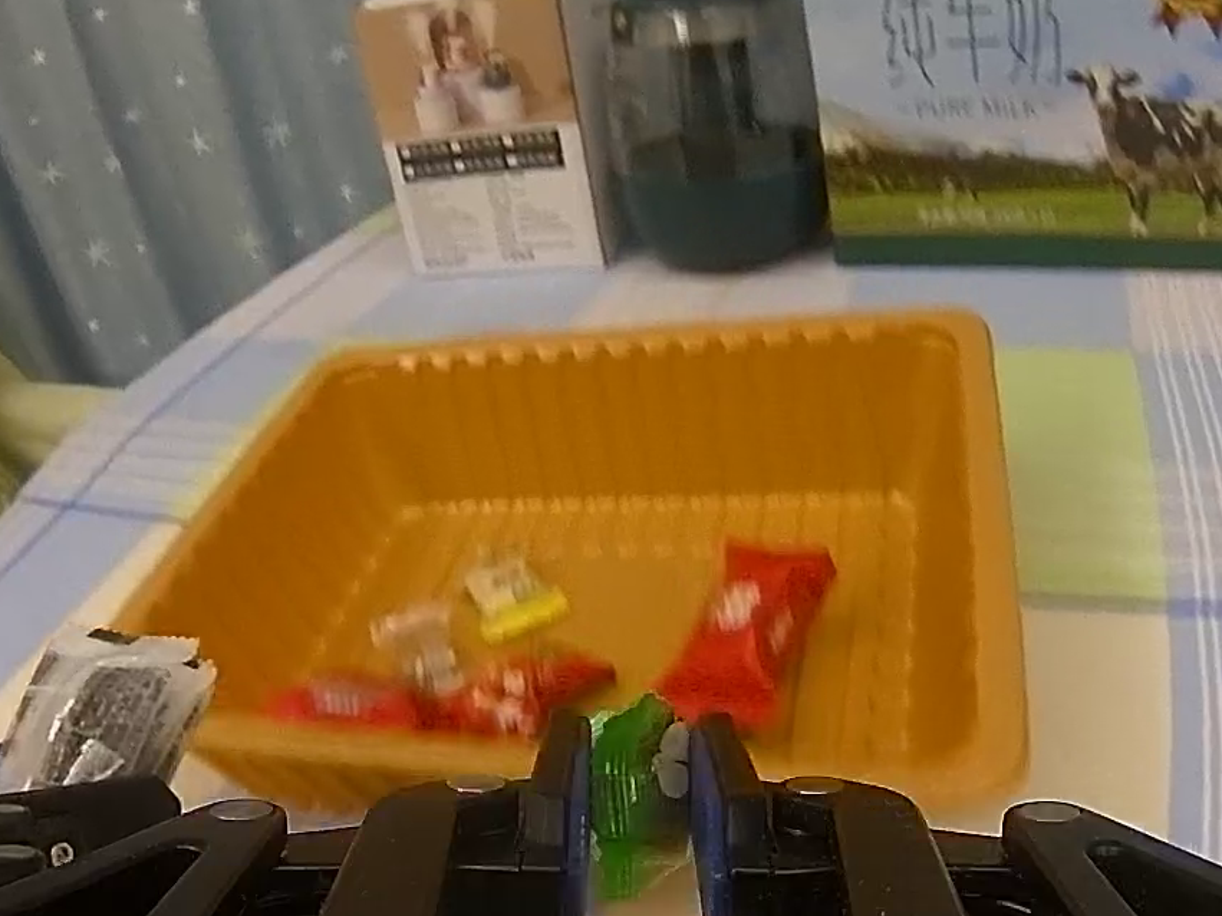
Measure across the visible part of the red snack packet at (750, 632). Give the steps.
Physical size ≈ 3.1 cm
Edges: (703, 613), (797, 652)
Apparent size = √((797 − 703)² + (652 − 613)²) = 102 px
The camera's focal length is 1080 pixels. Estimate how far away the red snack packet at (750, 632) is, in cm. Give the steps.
Distance from the camera = focal length × physical size ÷ apparent size = 1080 × 3.1 ÷ 102 = 32.8 cm
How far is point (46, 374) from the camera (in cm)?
127.9
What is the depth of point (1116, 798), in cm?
27.1
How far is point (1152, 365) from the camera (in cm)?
44.6
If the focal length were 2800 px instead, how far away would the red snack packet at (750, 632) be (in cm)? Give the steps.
Distance from the camera = focal length × physical size ÷ apparent size = 2800 × 3.1 ÷ 102 = 85.1 cm
